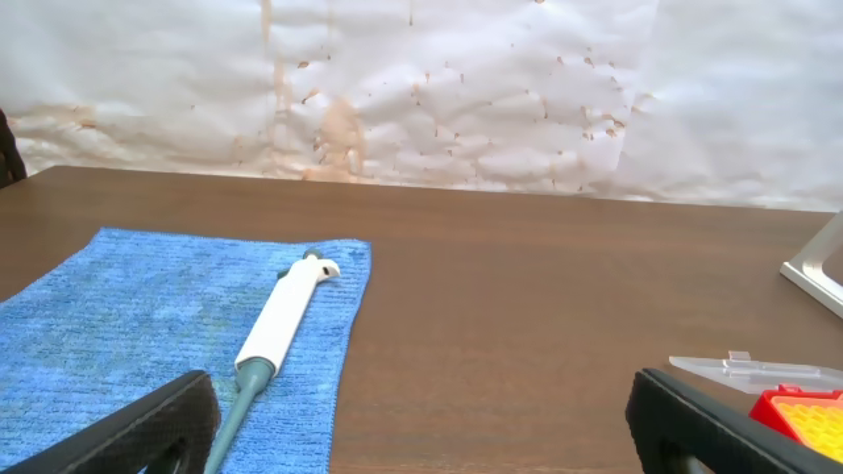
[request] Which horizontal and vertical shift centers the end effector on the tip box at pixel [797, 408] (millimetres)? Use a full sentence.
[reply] The in-plane displacement between the gripper axis and the tip box at pixel [797, 408] amounts to 208 mm to the right and 116 mm down.
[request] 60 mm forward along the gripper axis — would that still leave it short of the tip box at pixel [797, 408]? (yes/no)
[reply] yes
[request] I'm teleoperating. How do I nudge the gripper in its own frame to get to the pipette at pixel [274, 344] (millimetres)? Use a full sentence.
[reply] Shift 111 mm to the left, 133 mm down and 165 mm forward.
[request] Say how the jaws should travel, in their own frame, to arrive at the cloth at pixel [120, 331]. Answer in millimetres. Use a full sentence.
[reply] Go 243 mm to the left, 140 mm down and 180 mm forward.
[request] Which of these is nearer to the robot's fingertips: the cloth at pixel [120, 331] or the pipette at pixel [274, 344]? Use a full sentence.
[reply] Between the cloth at pixel [120, 331] and the pipette at pixel [274, 344], the closer to the fingers is the pipette.
